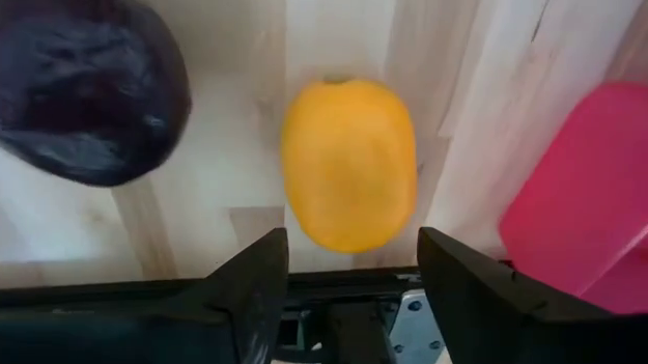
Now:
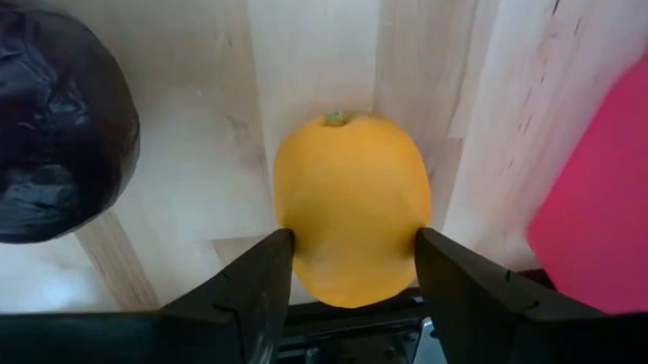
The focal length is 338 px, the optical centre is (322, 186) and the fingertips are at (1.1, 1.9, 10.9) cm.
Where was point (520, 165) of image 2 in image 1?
[497, 166]
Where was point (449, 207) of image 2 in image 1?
[434, 198]
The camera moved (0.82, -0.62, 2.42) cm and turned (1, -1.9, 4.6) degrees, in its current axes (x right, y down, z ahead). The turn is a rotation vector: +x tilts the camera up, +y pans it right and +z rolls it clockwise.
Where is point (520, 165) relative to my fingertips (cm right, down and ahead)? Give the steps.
Same point in image 1: (497, 166)
Lens distortion: small
Without the rotation = (497, 166) rotated by (-1, 1.9, -4.6) degrees = (509, 157)
Shift in x = 509 - 520 = -11 px
Pixels from centre = 509 - 322 = 187 px
Depth = (focal length * move right - pixels from centre * move ahead) / shift = (338 * 0.82 - 187 * 2.42) / (-11) = (277.16 - 452.54) / (-11) = -175.38 / (-11) = 15.9 cm
Right of the camera = (x - centre x) * depth / focal length = (520 - 322) * 15.9 / 338 = 9.3 cm
Down from the camera = (y - centre y) * depth / focal length = (165 - 186) * 15.9 / 338 = -1.0 cm
Offset = (right, down, depth) - fingertips = (9.3, -1.0, 15.9) - (1.1, 1.9, 10.9) = (8.2, -2.9, 5.0) cm
Would the fingertips close on that exact spot? no
